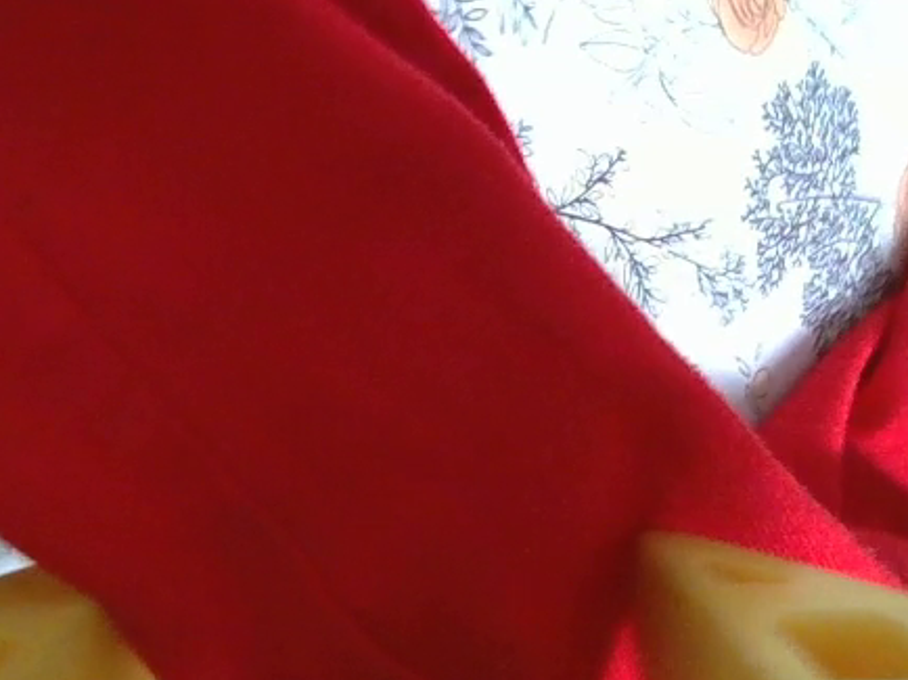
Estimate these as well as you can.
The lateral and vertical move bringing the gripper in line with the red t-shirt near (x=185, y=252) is 2.4 cm to the left and 3.4 cm up.
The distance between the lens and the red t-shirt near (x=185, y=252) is 9.2 cm.
